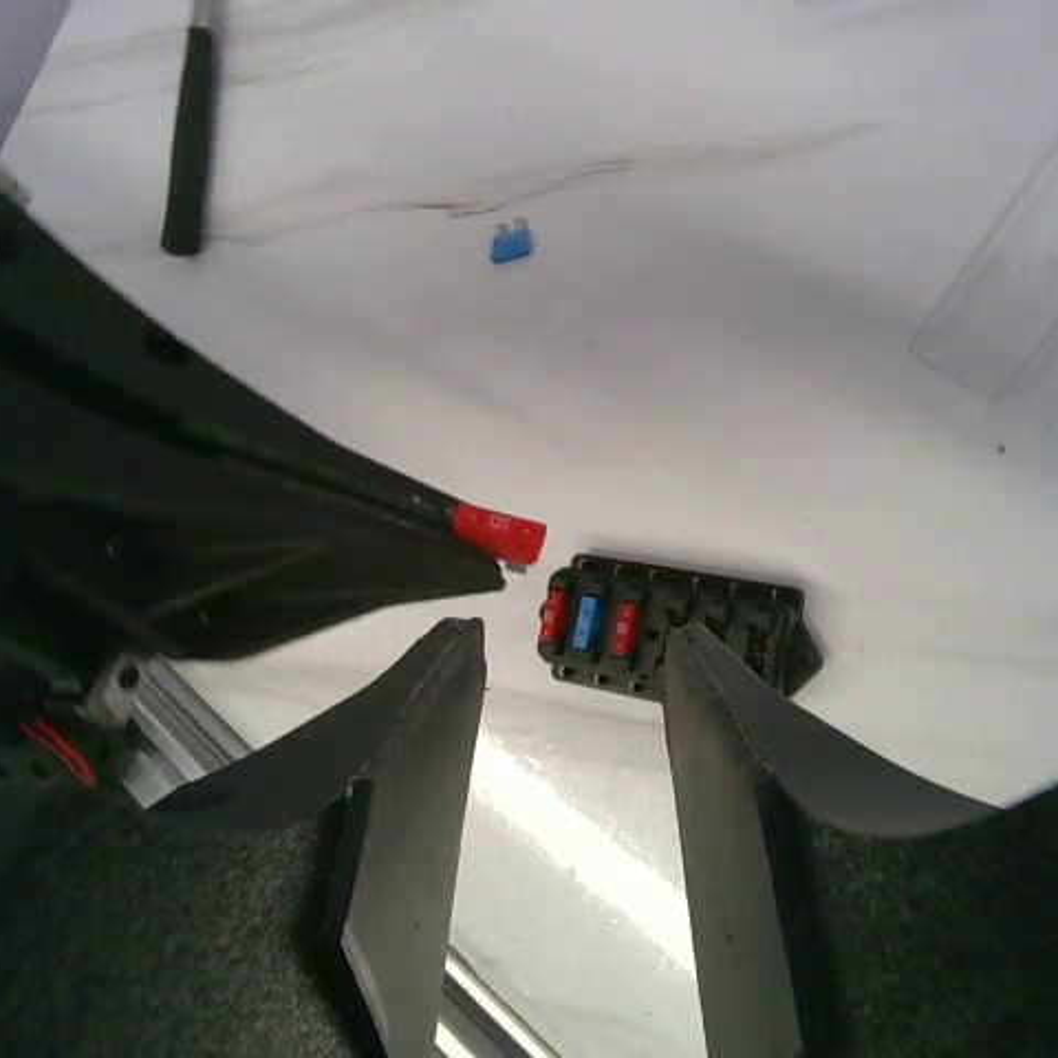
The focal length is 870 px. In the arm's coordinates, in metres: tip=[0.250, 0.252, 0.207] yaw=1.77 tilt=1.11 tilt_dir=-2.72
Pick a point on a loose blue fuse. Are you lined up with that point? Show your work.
Loose blue fuse: pixel (514, 243)
Going straight down, the gripper lands at: (791, 669)
Gap right in the image ≈ -0.115 m
Gap up in the image ≈ 0.195 m
Image right, in the arm's axes = (cos(yaw), sin(yaw)) = (cos(1.77), sin(1.77)) = (-0.198, 0.980)
Image up, in the arm's axes = (-sin(yaw), cos(yaw)) = (-0.980, -0.198)
Move = gap right × image right + gap up × image up = -0.115 × (-0.198, 0.980) + 0.195 × (-0.980, -0.198) = (-0.168, -0.151) m
Goal = tip + move = (0.250, 0.252) + (-0.168, -0.151) = (0.082, 0.101) m
Length of the move = √((-0.168)² + (-0.151)²) = 0.226 m
Lined up (within 0.02 m)? 0.226 ≥ 0.02, so no
